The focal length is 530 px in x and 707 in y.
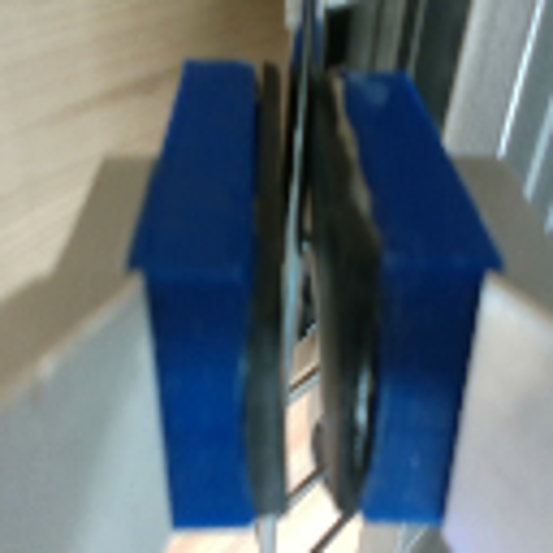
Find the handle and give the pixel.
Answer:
[300, 149]

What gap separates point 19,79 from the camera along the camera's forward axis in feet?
0.484

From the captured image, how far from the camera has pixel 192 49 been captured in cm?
18.2

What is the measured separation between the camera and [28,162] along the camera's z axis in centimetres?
15.8

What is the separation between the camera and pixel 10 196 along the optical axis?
158 mm

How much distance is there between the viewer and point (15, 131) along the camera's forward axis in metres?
0.152

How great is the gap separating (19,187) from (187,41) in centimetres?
6.4

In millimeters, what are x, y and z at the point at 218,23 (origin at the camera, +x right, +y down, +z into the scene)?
(-20, -65, 185)

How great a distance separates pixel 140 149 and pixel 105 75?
0.079ft

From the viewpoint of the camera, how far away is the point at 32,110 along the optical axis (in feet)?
0.503

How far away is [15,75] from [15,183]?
0.080 feet

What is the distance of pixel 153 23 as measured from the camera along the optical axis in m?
0.168

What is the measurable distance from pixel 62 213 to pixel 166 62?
50mm

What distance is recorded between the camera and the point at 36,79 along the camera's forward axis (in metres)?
0.151

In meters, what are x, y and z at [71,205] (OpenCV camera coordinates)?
(-0.066, -0.017, 0.173)
